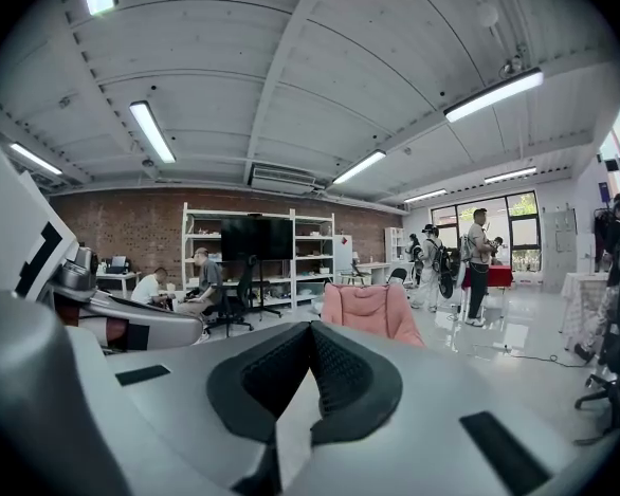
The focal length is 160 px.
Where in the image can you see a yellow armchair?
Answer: yellow armchair not found
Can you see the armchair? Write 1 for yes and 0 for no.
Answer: 1
